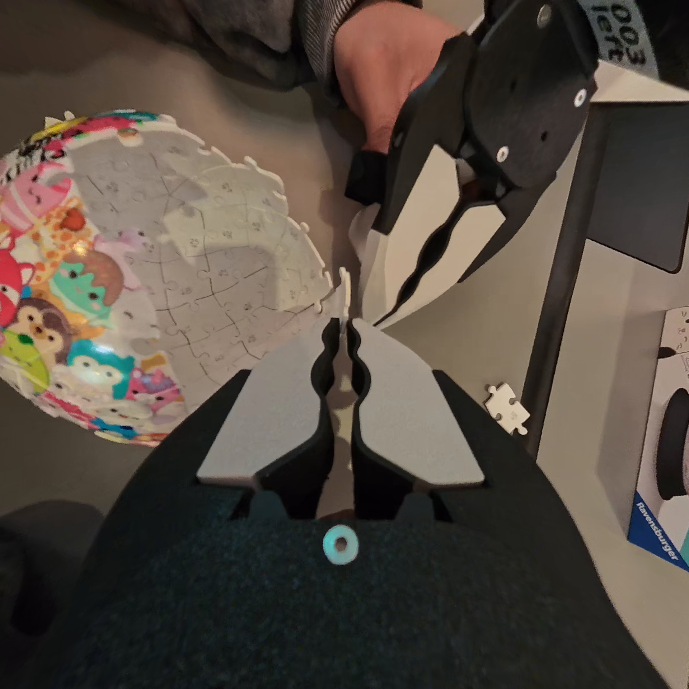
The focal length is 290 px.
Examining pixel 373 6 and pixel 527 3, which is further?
pixel 373 6

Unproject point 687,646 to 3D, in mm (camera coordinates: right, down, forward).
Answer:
(258, 227, 218)

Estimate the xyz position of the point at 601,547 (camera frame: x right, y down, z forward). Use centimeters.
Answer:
(19.4, 15.2, 21.8)

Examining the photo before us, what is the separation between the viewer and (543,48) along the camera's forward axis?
0.372 ft

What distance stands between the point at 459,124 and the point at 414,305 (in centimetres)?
8.2

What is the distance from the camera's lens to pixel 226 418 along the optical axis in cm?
7.6

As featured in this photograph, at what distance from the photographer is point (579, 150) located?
253mm

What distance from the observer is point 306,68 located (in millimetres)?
213

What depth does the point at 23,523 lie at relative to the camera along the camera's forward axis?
170mm

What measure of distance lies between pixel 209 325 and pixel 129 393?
2.70 inches

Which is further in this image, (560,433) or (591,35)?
(560,433)

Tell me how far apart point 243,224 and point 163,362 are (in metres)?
0.11

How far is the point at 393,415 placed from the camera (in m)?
0.08

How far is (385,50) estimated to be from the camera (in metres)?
0.14

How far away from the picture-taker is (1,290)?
0.07 metres

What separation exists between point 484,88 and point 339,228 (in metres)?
0.12

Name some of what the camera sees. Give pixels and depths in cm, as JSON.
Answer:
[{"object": "black bar", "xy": [563, 261], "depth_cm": 24.0}, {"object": "puzzle box", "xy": [663, 447], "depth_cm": 21.8}]

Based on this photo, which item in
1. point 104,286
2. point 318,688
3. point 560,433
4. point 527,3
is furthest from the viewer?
point 560,433
